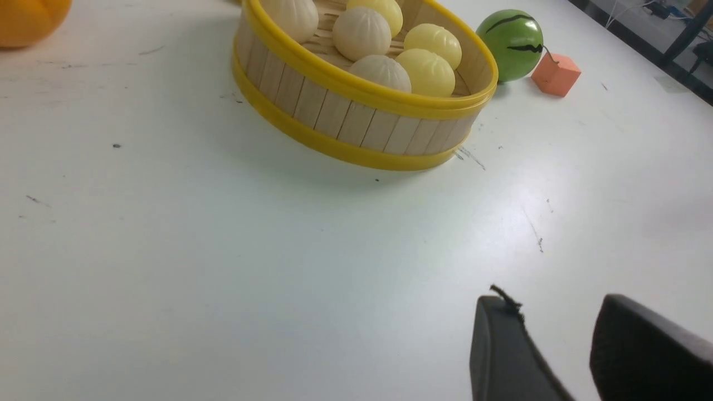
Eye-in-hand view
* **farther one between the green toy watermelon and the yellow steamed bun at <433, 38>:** green toy watermelon
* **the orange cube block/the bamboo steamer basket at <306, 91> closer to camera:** bamboo steamer basket
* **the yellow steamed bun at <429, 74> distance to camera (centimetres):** 41.1
